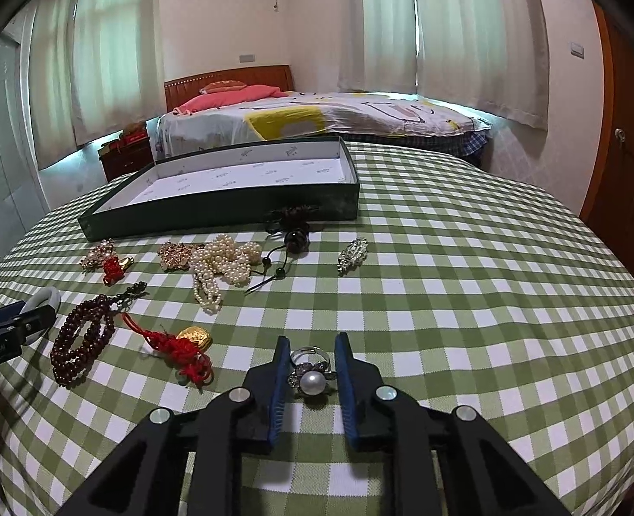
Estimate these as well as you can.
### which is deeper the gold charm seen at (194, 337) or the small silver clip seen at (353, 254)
The small silver clip

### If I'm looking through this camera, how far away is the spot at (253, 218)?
~23.3 cm

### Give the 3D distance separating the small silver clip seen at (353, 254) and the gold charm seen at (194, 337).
~11.8 cm

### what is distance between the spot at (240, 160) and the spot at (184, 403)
~38.0 cm

